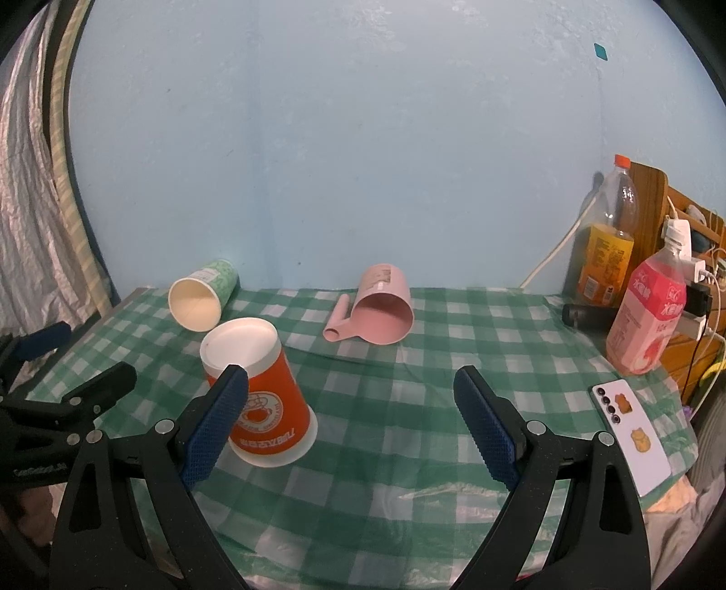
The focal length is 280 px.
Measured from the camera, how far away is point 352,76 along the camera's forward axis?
29.5 centimetres

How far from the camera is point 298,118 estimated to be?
0.334 m

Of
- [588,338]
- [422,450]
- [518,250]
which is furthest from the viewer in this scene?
[518,250]

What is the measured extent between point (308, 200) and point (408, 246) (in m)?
0.164

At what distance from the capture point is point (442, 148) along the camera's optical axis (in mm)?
335

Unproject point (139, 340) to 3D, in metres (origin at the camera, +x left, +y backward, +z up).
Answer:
(0.338, -0.345, -0.072)

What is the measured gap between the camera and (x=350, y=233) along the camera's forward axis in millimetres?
415

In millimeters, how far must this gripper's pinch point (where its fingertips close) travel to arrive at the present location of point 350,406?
148

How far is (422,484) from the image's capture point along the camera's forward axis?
0.591 feet

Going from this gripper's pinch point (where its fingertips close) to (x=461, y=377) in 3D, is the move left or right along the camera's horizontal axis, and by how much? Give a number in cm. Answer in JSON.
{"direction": "right", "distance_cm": 4.1}

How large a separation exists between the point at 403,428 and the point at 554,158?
426 mm

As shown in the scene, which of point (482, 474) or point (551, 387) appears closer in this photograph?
point (482, 474)

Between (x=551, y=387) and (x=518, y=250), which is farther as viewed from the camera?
(x=518, y=250)

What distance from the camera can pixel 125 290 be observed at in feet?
1.767

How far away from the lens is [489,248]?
399 millimetres

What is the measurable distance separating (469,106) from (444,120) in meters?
0.044

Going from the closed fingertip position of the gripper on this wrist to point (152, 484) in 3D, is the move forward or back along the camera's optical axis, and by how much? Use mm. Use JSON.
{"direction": "back", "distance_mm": 87}

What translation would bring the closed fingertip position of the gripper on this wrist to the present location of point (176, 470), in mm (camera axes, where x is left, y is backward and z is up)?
(46, 79, -8)

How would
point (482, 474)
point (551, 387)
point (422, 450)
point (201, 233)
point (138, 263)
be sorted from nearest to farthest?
1. point (482, 474)
2. point (422, 450)
3. point (551, 387)
4. point (201, 233)
5. point (138, 263)

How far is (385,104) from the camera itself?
31.3 cm

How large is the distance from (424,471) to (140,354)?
1.294ft

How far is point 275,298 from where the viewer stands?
17.71 inches

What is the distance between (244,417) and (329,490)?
89mm

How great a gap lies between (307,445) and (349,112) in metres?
0.396

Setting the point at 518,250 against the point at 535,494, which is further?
the point at 518,250

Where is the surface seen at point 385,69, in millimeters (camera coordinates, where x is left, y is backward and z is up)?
(-42, -285, 303)

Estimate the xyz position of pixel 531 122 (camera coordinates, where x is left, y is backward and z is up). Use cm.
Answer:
(-25.7, -28.8, 25.0)
